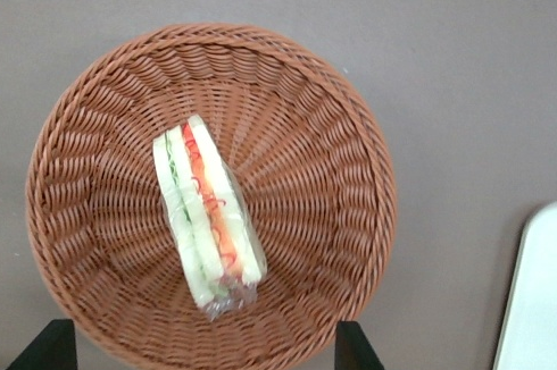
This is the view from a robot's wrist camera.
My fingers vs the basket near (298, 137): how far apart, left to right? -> 2.4 inches right
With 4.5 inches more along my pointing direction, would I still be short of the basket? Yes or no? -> Yes
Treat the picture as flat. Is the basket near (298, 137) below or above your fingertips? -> Above
